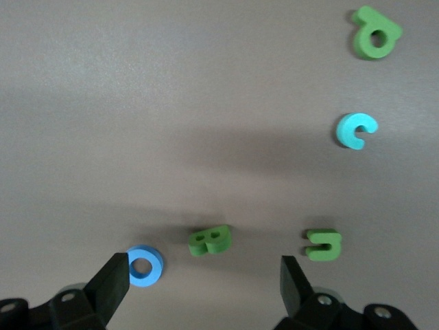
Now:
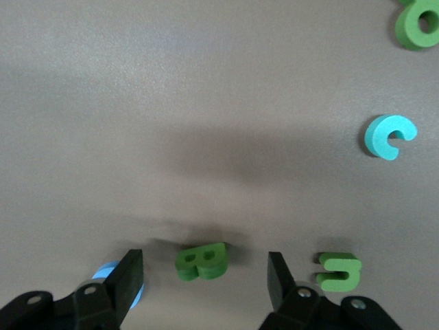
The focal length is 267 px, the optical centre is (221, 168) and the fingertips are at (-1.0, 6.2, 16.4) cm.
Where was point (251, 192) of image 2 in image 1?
[247, 182]
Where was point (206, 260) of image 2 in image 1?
[213, 239]
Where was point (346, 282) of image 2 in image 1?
[330, 253]
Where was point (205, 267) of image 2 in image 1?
[213, 243]
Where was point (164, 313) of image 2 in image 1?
[181, 284]
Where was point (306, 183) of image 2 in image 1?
[291, 172]
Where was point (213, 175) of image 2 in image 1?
[215, 170]
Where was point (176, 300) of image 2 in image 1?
[191, 273]
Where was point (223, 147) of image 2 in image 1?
[222, 146]
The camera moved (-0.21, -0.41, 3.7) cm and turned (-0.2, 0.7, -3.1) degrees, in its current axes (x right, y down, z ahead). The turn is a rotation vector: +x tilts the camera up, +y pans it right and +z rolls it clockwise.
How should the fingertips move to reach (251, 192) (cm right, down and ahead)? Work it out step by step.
Match in image 1: (247, 182)
Lens distortion: small
With the camera's turn undone = (247, 182) rotated by (0.2, -0.7, 3.1) degrees = (243, 182)
Parallax in y = 182 - 192 = -10 px
Pixels from centre = 182 - 168 = 14 px
Depth = (focal length × move down - pixels from centre × move ahead) / parallax = (267 × (-0.41) - 14 × 3.7) / (-10) = (-109.47 - 51.8) / (-10) = -161.27 / (-10) = 16.1 cm
Right of the camera = (x - centre x) × depth / focal length = (251 - 221) × 16.1 / 267 = 1.8 cm
Down from the camera = (y - centre y) × depth / focal length = (192 - 168) × 16.1 / 267 = 1.4 cm
From the fingertips = (right, down, depth) - fingertips = (1.8, 1.4, 16.1) - (-1.0, 6.2, 16.4) = (2.8, -4.8, -0.3) cm
Between the fingers? no
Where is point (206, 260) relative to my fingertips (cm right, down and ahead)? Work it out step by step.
Match in image 1: (213, 239)
Lens distortion: small
With the camera's turn undone = (213, 239) rotated by (0.2, -0.7, 3.1) degrees = (206, 237)
Parallax in y = 237 - 260 = -23 px
Pixels from centre = 237 - 168 = 69 px
Depth = (focal length × move down - pixels from centre × move ahead) / parallax = (267 × (-0.41) - 69 × 3.7) / (-23) = (-109.47 - 255.3) / (-23) = -364.77 / (-23) = 15.9 cm
Right of the camera = (x - centre x) × depth / focal length = (206 - 221) × 15.9 / 267 = -0.9 cm
Down from the camera = (y - centre y) × depth / focal length = (260 - 168) × 15.9 / 267 = 5.5 cm
From the fingertips = (right, down, depth) - fingertips = (-0.9, 5.5, 15.9) - (-1.0, 6.2, 16.4) = (0.1, -0.7, -0.5) cm
Between the fingers? yes
